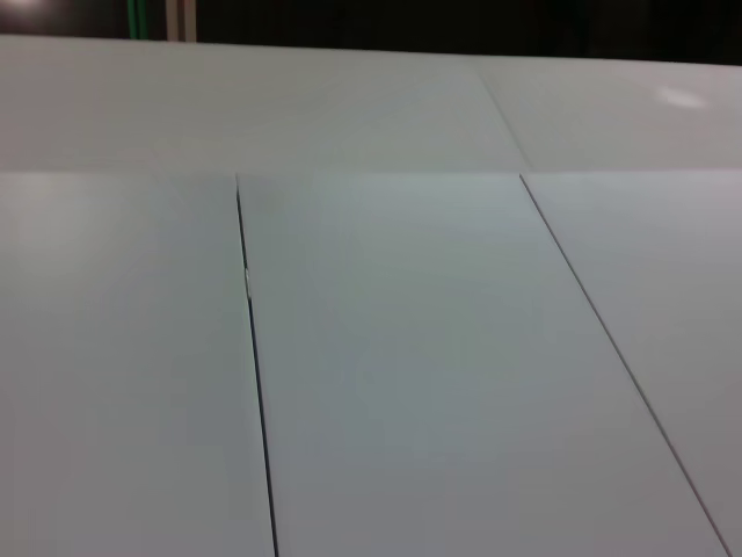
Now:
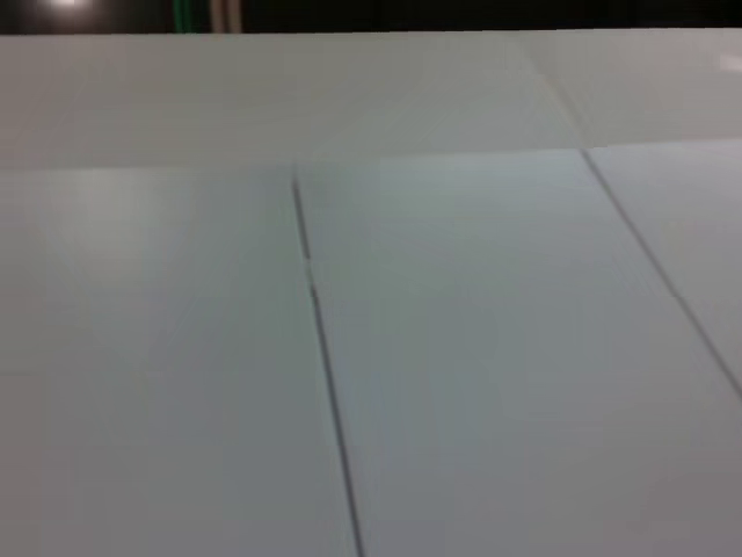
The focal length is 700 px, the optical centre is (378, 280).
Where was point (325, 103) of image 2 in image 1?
[275, 114]
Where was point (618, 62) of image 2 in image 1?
[563, 92]
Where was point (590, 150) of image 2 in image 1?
[530, 176]
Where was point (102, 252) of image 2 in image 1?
[37, 252]
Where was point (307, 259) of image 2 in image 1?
[247, 268]
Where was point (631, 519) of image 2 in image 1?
[545, 535]
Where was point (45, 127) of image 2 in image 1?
out of view
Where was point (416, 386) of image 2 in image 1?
[347, 400]
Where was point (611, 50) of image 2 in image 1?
[557, 80]
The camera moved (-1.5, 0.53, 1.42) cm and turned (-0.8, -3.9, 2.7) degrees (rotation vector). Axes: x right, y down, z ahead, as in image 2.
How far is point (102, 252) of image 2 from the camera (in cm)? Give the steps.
In image 1: (37, 252)
Lens distortion: small
Corrected for the turn = (37, 252) rotated by (0.8, 3.9, -2.7) degrees = (93, 258)
Disparity in x = 93 - 102 = -9 px, too small to triangulate
Depth by eye ≈ 75.5 cm
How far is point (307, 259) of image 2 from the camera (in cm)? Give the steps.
In image 1: (247, 268)
Lens distortion: small
Corrected for the turn = (247, 268) rotated by (0.8, 3.9, -2.7) degrees = (295, 263)
Disparity in x = 295 - 307 = -12 px
Pixels from centre = 295 - 378 = -83 px
Depth = (focal length * move right - pixels from centre * move ahead) / disparity = (700 * (-1.5) - (-83) * 1.42) / (-12) = (-1050 - (-117.86)) / (-12) = -932.14 / (-12) = 77.7 cm
